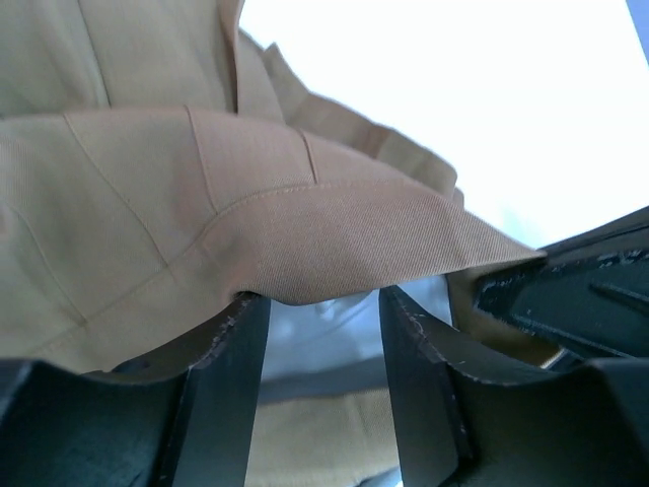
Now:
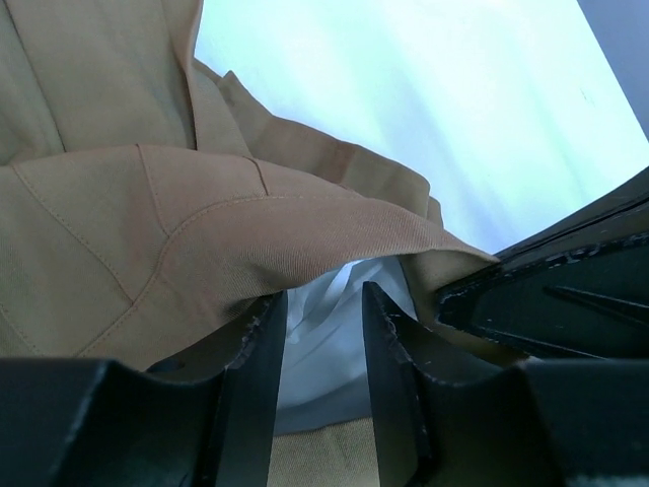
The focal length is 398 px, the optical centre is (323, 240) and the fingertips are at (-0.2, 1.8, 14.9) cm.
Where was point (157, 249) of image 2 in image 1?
[203, 222]
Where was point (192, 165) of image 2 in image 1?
[241, 139]
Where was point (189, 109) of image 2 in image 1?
[232, 78]
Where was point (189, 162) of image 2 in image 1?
[238, 135]
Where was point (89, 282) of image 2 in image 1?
[126, 242]
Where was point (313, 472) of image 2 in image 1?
[331, 434]
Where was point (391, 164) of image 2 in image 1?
[423, 152]
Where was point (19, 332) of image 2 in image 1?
[56, 276]
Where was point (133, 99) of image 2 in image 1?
[179, 63]
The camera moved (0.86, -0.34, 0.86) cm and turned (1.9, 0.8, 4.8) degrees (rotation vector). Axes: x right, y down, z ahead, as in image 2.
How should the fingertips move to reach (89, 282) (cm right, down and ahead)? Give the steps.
Same point in image 1: (126, 242)
Lens distortion: small
Corrected for the turn = (126, 242) rotated by (-1.9, -0.8, -4.8) degrees = (120, 272)
Parallax in x = 120 - 89 = 31 px
Pixels from centre = 120 - 323 = -203 px
Depth = (focal length × move right - pixels from centre × move ahead) / parallax = (398 × 0.86 - (-203) × 0.86) / 31 = (342.28 - (-174.58)) / 31 = 516.86 / 31 = 16.7 cm
Right of the camera = (x - centre x) × depth / focal length = (89 - 323) × 16.7 / 398 = -9.8 cm
Down from the camera = (y - centre y) × depth / focal length = (282 - 240) × 16.7 / 398 = 1.8 cm
Offset = (right, down, depth) - fingertips = (-9.8, 1.8, 16.7) - (-0.2, 1.8, 14.9) = (-9.6, 0.0, 1.8) cm
Would closing now pinch that exact spot? no
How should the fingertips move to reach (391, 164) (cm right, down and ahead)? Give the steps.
Same point in image 1: (423, 152)
Lens distortion: too large to triangulate
Depth by eye ≈ 27.2 cm
Right of the camera = (x - centre x) × depth / focal length = (391 - 323) × 27.2 / 398 = 4.6 cm
Down from the camera = (y - centre y) × depth / focal length = (164 - 240) × 27.2 / 398 = -5.2 cm
Offset = (right, down, depth) - fingertips = (4.6, -5.2, 27.2) - (-0.2, 1.8, 14.9) = (4.8, -7.0, 12.3) cm
Would closing now pinch that exact spot? no
